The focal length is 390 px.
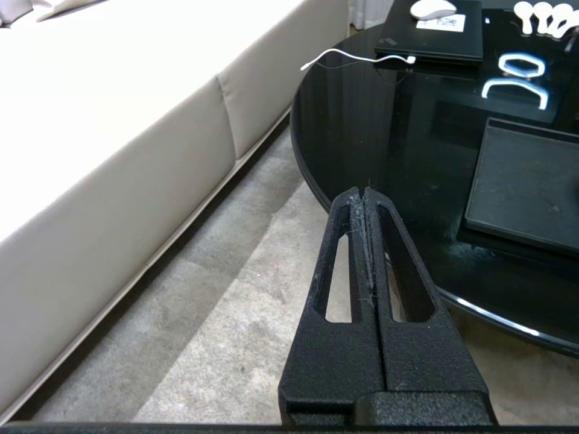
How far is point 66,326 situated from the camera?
0.744m

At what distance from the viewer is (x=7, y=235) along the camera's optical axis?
0.596 metres

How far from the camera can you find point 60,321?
72.8cm

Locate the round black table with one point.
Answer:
[363,150]

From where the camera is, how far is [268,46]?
106.9 centimetres

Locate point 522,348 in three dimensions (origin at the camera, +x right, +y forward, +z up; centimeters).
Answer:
(50.6, 79.8, -28.6)

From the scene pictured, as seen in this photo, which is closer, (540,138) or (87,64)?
(540,138)

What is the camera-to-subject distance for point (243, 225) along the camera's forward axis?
113.5 cm

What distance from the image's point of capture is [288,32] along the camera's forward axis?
3.766 ft

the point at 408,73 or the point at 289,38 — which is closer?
the point at 408,73

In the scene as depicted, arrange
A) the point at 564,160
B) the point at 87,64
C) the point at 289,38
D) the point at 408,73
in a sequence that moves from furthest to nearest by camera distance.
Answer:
the point at 289,38
the point at 87,64
the point at 408,73
the point at 564,160

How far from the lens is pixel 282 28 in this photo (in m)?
1.112

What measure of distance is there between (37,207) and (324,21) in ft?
3.611

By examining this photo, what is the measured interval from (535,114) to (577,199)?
22.7 cm

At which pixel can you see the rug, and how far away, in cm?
(213, 337), 89.4 cm

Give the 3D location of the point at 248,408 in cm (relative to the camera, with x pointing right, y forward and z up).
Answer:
(-7.8, 77.6, -37.9)

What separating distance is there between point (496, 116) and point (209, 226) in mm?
789

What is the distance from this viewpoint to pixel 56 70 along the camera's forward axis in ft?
3.123

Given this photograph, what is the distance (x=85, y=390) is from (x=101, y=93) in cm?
61.6
